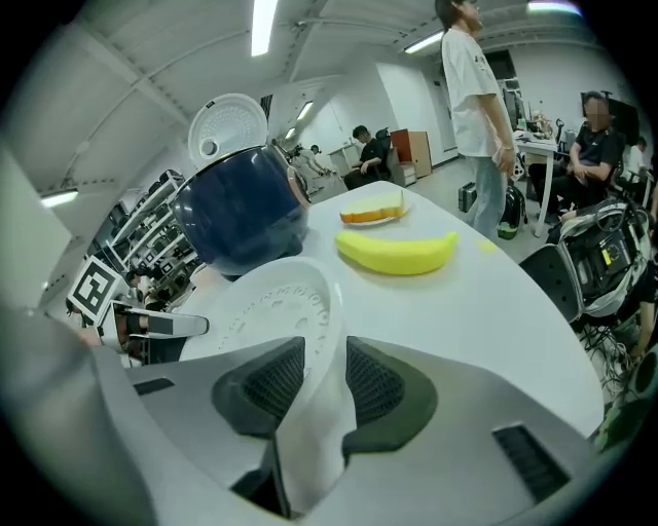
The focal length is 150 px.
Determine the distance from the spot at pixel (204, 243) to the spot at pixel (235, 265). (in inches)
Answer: Close to 2.7 in.
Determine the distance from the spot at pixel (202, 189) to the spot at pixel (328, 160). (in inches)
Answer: Close to 191.9 in.
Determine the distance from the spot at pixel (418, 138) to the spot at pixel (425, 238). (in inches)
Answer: Close to 131.8 in.
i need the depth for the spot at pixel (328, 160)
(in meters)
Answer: Looks like 4.149 m.
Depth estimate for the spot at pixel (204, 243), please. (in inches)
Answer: It's roughly 9.2 in from the lens.
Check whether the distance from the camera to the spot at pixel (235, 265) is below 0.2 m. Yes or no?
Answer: No
